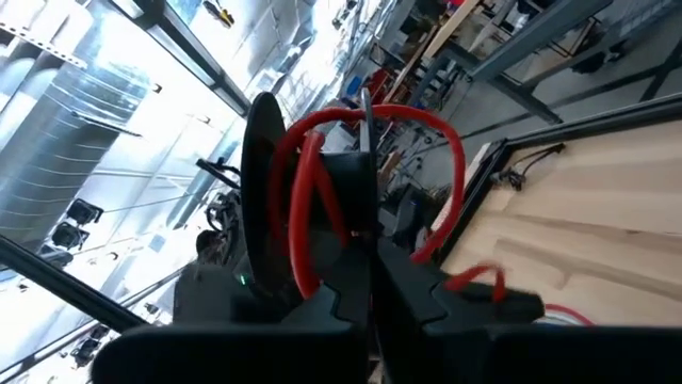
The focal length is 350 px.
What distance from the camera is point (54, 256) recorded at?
3243 mm

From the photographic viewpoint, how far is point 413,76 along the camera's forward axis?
4686 mm

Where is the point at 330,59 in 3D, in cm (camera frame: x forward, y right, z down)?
(524.0, -13.0, -196.9)

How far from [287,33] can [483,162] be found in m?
4.75

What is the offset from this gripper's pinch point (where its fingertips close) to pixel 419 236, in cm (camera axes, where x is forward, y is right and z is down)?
(18.0, 5.6, 2.1)

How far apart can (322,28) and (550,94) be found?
3660mm

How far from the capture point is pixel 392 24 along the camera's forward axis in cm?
506.5

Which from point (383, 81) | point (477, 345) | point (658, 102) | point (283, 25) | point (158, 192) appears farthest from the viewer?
point (383, 81)

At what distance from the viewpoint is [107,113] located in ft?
7.93

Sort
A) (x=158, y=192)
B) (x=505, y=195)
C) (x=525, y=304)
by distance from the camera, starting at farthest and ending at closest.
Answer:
(x=158, y=192), (x=505, y=195), (x=525, y=304)

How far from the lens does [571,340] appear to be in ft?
0.11

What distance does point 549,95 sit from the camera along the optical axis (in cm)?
254.2

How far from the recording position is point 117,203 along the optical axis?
3716 mm

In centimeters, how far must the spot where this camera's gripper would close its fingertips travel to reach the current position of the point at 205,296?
16.0

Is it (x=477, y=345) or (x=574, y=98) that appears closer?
(x=477, y=345)

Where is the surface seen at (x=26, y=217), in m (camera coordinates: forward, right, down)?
(2.312, -2.120, 0.192)

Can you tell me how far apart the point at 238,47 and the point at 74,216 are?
95.67 inches

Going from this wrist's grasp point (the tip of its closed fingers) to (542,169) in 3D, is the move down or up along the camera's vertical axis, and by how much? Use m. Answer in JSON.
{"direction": "up", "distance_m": 0.052}

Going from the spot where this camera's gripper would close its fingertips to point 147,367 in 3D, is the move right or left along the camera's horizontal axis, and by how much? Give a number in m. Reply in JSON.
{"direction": "left", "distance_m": 0.030}

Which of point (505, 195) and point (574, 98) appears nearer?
point (505, 195)

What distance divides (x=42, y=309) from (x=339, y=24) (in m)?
5.03

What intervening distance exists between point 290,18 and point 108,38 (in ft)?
9.81

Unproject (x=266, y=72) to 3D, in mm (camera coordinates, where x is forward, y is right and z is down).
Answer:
(5086, -1070, -1723)

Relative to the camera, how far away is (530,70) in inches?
74.02

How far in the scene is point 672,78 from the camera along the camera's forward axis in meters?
1.55

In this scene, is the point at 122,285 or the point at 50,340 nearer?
the point at 50,340

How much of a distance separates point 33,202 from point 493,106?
3.94 m
